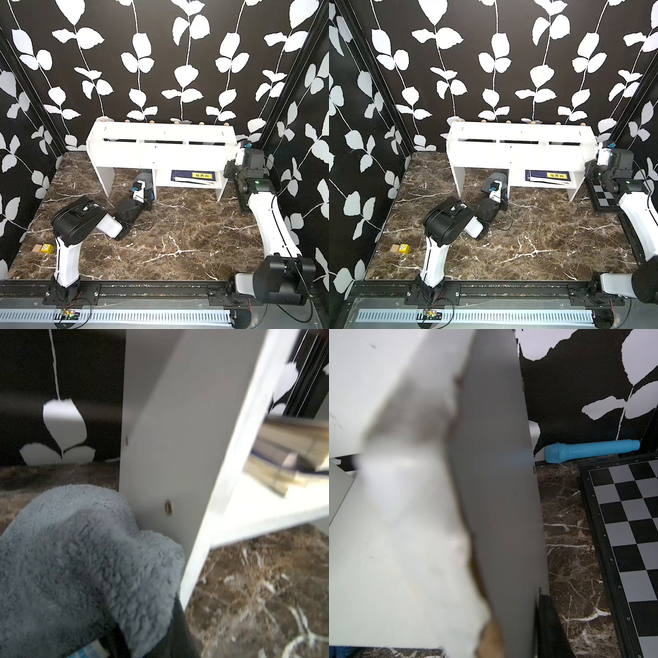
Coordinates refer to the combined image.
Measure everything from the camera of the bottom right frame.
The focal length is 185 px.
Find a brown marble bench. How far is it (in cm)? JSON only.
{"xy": [569, 546], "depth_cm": 37.0}
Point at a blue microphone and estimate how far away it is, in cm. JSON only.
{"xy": [592, 450], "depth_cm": 46.0}
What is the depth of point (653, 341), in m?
0.306
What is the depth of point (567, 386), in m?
0.362
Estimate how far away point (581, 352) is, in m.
0.317
